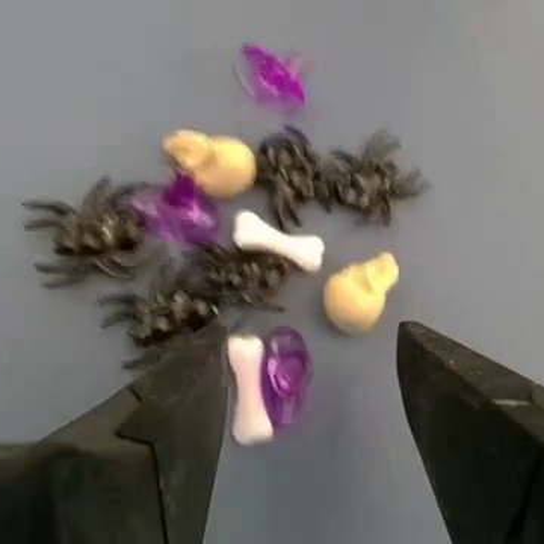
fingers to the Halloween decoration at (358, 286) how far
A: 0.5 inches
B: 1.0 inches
B
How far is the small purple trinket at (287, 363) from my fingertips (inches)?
0.6 inches
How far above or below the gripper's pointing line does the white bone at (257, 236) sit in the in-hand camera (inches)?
0.8 inches up
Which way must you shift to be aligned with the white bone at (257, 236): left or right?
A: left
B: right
A
